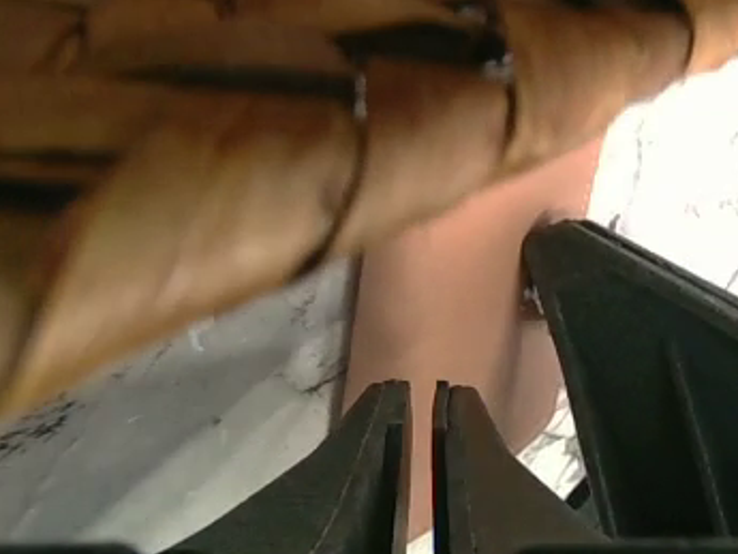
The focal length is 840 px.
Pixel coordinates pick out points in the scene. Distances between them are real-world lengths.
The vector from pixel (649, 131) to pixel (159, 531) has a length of 19 centimetres.
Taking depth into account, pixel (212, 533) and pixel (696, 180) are 29 centimetres apart.
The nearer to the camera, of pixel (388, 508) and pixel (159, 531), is pixel (388, 508).
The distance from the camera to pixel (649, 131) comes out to 26 centimetres.
